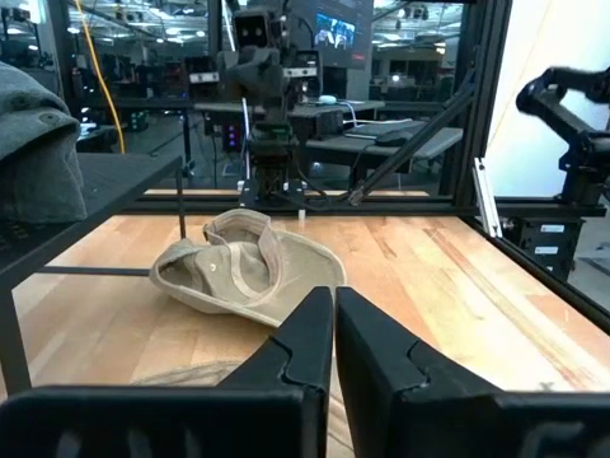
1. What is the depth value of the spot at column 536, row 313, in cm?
~48.2 cm
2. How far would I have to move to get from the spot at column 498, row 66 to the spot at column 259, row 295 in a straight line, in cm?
~59.1 cm
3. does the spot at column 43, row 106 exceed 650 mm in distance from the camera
No
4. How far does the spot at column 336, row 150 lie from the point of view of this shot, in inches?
~47.1 in
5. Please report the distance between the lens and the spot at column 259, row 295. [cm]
~44.8 cm
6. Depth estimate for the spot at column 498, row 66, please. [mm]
~720 mm
